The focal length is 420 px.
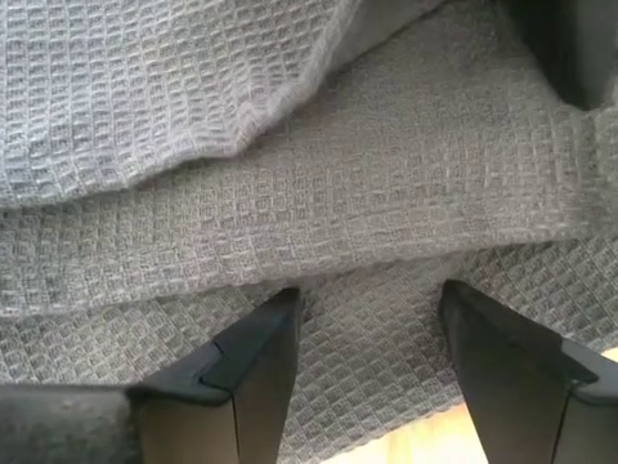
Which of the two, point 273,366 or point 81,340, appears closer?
point 273,366

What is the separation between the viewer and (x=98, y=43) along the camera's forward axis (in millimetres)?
117

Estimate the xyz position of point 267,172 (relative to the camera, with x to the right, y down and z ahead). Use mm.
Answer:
(-10, -15, 105)

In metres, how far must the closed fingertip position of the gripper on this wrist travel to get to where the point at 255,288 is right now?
0.032

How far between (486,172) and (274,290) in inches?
2.34

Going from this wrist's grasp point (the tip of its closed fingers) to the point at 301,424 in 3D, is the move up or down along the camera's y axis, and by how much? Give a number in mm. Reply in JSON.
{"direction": "down", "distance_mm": 27}

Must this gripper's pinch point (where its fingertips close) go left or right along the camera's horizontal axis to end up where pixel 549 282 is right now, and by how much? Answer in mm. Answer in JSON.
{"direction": "right", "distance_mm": 40}

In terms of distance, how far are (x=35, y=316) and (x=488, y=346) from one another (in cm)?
12.0

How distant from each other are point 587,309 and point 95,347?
127mm

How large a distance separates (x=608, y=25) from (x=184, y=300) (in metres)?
0.109

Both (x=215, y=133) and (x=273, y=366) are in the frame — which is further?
(x=215, y=133)

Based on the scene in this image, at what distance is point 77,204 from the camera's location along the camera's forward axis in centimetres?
11.6

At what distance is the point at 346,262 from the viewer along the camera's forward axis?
0.323 ft

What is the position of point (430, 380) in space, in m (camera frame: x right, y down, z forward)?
(0.030, 0.036, 0.099)

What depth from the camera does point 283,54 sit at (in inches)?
4.09

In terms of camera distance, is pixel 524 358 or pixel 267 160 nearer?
pixel 524 358

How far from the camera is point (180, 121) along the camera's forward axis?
10.8cm

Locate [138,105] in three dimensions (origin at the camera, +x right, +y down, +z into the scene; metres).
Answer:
(-0.044, -0.033, 0.111)

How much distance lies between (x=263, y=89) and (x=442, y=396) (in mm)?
86

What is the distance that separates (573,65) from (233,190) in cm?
7.9

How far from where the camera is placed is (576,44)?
7.1cm

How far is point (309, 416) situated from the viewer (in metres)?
0.102

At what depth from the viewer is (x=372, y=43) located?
0.338ft

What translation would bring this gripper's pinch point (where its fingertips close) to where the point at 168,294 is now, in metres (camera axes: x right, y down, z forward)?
(-0.053, -0.004, 0.001)

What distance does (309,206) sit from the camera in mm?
101
